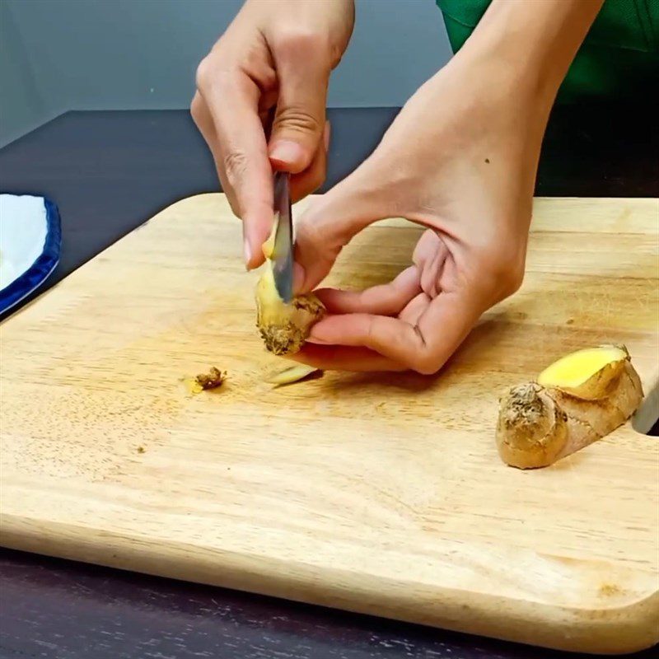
Give me the width of the peeled ginger piece at column 567, row 406, please. 1.3 in, roughly.
So how far away from us is the small knife in this picture? Depth: 23.1 in.
What's the as-the-crow-flies distance from the peeled ginger piece at column 567, row 406 to the small knife at column 283, row 237? ~5.9 in
